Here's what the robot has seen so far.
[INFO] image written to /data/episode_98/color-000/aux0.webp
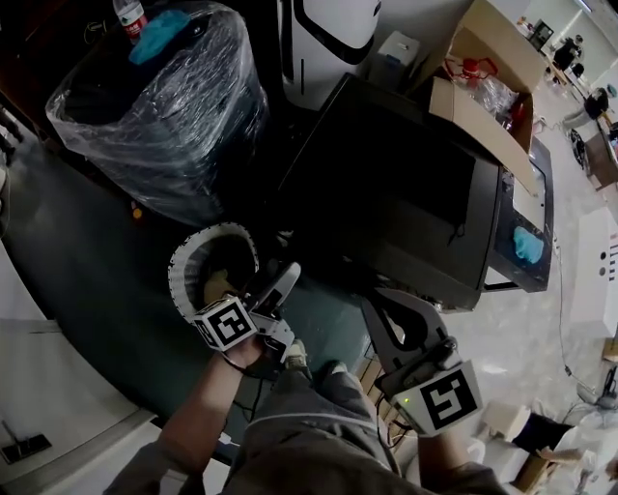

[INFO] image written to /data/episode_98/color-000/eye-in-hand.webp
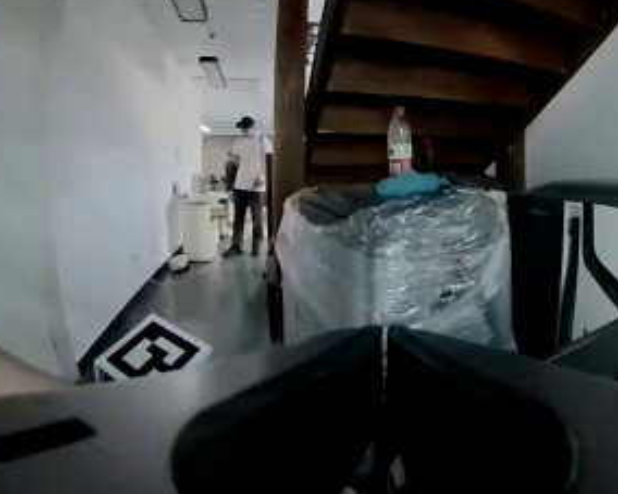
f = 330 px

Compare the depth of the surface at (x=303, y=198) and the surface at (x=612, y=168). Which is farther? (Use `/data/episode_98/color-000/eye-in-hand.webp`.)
surface at (x=612, y=168)
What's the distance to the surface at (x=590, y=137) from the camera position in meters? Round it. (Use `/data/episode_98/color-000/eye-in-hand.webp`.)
1.14
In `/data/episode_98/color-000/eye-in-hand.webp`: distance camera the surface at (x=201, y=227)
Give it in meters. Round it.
4.22
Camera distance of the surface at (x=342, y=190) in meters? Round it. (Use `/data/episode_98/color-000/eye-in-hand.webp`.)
0.90
